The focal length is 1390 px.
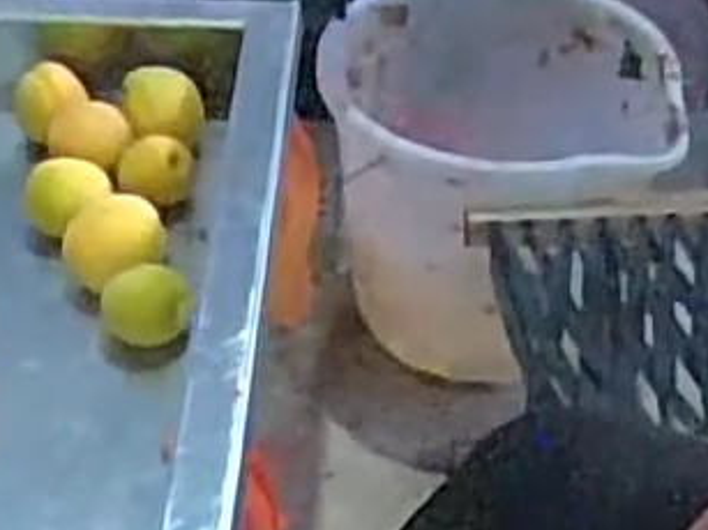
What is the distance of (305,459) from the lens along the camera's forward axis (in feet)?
3.43

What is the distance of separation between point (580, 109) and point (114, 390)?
1.948 feet

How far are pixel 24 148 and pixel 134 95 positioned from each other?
73mm

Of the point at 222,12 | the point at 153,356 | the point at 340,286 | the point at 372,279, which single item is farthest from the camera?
the point at 340,286

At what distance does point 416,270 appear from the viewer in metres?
1.03

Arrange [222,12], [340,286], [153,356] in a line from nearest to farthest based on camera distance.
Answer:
[153,356] → [222,12] → [340,286]

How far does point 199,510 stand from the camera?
48.9cm

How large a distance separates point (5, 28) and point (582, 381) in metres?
0.37

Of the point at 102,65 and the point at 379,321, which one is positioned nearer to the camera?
the point at 102,65

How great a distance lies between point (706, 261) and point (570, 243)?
8.7cm

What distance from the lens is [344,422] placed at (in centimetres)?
109.5

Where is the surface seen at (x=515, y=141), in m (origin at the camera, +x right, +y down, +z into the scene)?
(0.130, -0.099, 1.115)

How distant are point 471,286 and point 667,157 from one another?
0.17 metres

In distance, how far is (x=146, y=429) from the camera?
578mm

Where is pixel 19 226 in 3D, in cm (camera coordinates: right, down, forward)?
(-16.0, -1.8, 67.7)

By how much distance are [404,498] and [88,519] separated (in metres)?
0.51

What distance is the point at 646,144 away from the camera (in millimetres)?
1094

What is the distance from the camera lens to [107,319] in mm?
602

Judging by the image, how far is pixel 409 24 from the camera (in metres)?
1.11

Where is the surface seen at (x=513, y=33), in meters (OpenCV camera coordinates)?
(0.129, -0.187, 1.129)

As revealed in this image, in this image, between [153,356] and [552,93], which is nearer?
[153,356]

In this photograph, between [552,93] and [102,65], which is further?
[552,93]

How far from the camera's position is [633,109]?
1.08 meters
